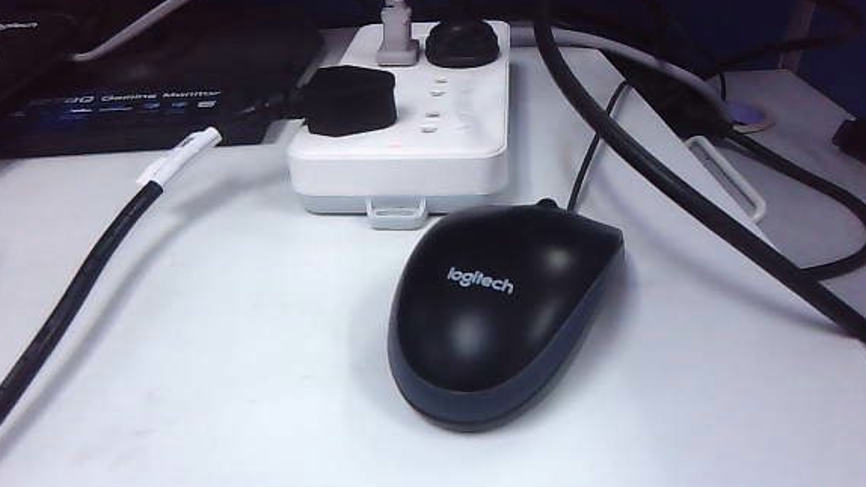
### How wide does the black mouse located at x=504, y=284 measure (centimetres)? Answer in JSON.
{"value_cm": 5.7}

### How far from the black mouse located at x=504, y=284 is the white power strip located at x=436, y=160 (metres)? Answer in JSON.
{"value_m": 0.093}

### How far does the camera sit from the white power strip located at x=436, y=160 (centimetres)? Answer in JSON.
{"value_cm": 27.4}

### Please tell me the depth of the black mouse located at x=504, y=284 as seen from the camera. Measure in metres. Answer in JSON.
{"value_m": 0.199}

